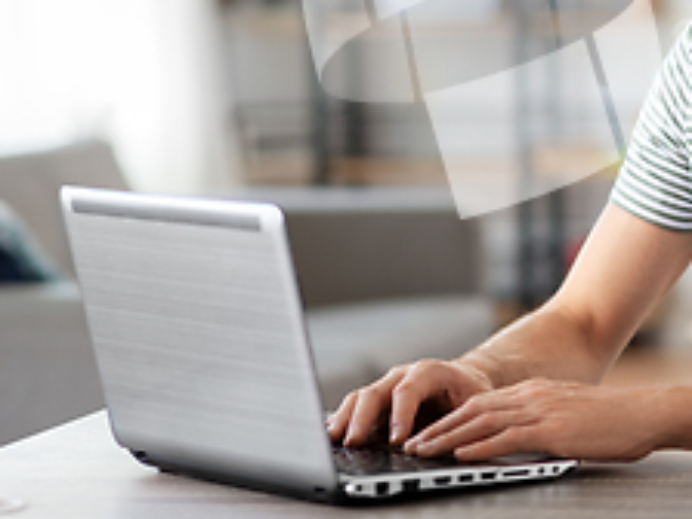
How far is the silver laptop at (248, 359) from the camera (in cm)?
241.4
